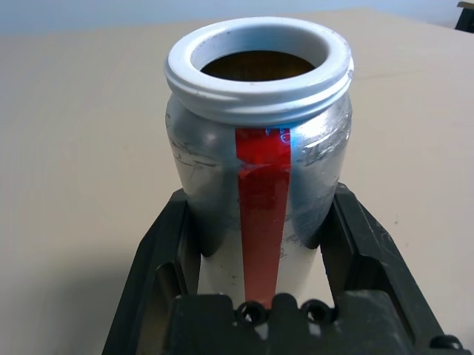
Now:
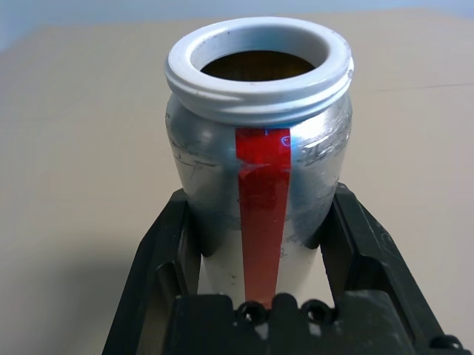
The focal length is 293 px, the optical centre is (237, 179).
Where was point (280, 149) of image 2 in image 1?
moved
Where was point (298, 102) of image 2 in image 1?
on the gripper
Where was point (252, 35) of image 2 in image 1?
moved
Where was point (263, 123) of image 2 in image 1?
moved
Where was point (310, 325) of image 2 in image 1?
on the gripper
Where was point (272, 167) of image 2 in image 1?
moved
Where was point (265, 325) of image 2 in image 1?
on the gripper
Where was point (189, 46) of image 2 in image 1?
on the gripper
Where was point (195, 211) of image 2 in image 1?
on the gripper
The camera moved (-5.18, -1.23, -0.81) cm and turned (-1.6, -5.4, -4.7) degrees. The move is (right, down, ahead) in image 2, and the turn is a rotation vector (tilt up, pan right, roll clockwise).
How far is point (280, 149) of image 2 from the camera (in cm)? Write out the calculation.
Same point in image 1: it moved, so can't triangulate
Depth ~ 7.0 cm
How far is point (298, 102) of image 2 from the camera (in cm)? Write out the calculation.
Same point in image 1: it moves with the camera, so can't triangulate
Depth ~ 6.5 cm
